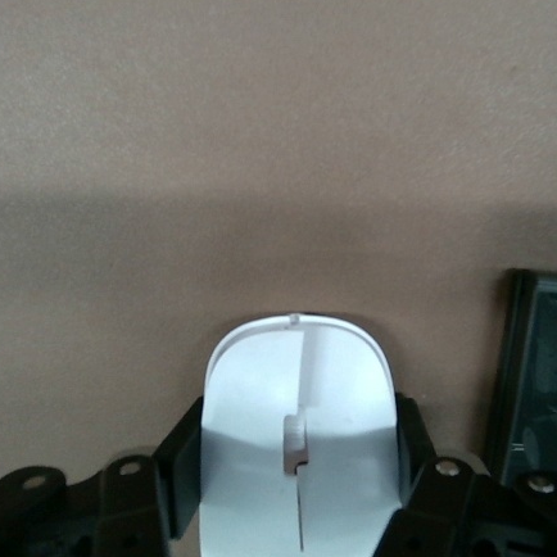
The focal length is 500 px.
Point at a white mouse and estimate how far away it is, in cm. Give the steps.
Location: (298, 437)
Endpoints: (202, 435), (395, 435)
Apparent size = 395 − 202 = 193 px
Actual size ≈ 5.4 cm
Distance = focal length × actual size / apparent size = 500 × 5.4 / 193 = 14.0 cm
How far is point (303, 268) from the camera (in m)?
0.14
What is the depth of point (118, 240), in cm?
14.1
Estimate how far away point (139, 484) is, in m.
0.11
